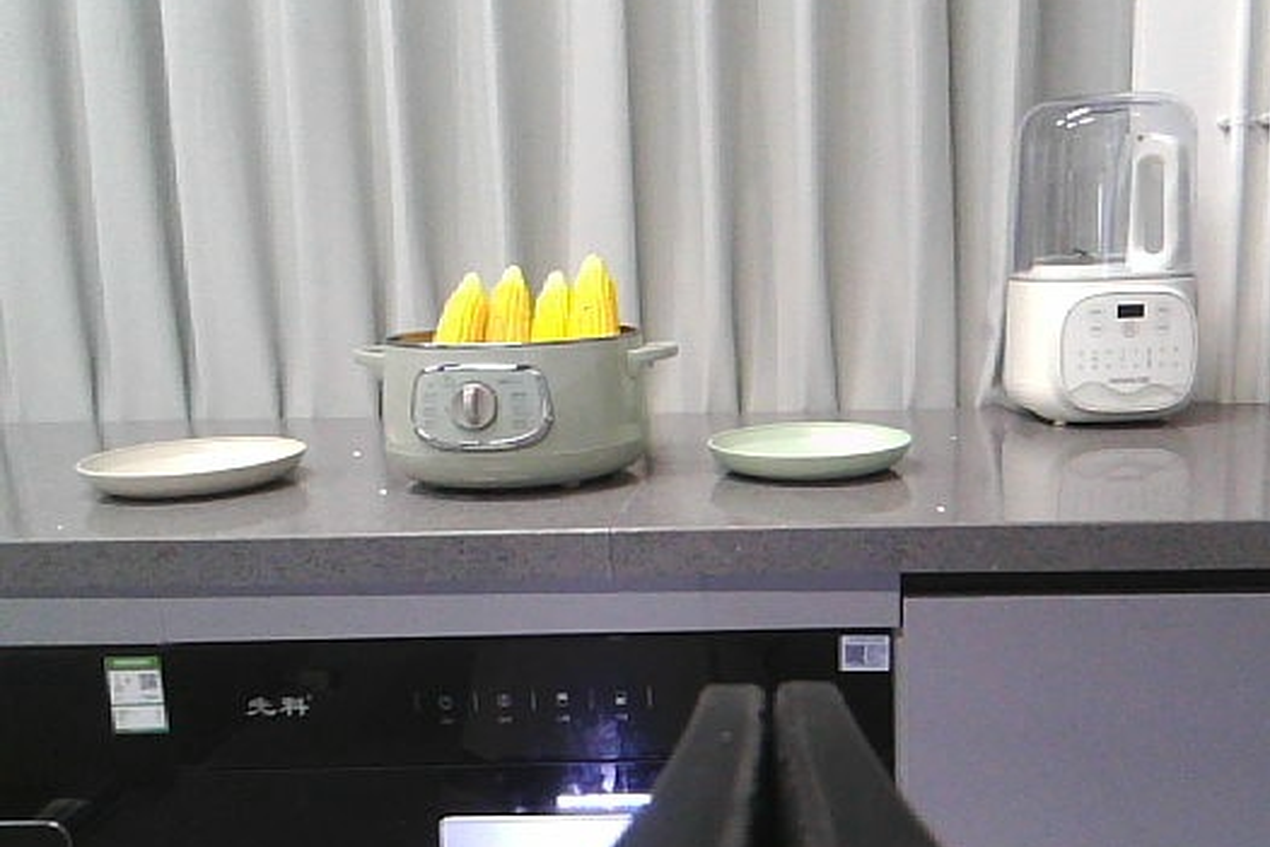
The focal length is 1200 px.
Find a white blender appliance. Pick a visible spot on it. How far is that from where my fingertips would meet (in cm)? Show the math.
Where the fingertips would meet: pixel (773, 774), depth ~ 12.0 cm
White blender appliance: pixel (1102, 269), depth ~ 133.5 cm
Forward = object depth - fingertip depth = 133.5 - 12.0 = 121.5 cm
Right of the fingertips ~ 36.3 cm
Down from the fingertips ~ -25.7 cm
Total distance = sqrt(forward**2 + right**2 + down**2) = sqrt(121.5**2 + 36.3**2 + (-25.7)**2) = 129.4 cm
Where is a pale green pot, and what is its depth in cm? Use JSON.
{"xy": [508, 409], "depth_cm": 100.8}
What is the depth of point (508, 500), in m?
1.031
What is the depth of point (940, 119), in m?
1.461
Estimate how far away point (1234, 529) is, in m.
0.914
